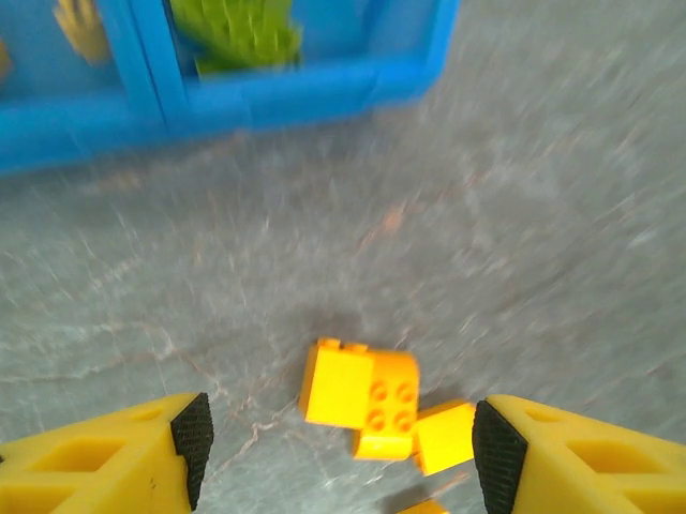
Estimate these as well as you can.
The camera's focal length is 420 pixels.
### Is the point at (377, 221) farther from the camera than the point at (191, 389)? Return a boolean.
true

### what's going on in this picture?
a yellow gripper is over a grey, marbled surface with some orange toy bricks on it, and there's a blue container with green and yellowish pieces inside at the top.

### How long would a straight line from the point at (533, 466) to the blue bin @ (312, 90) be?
20.2 cm

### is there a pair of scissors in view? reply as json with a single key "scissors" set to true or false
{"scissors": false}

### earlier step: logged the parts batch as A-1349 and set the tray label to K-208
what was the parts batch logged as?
A-1349

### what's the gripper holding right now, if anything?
nothing, it looks empty

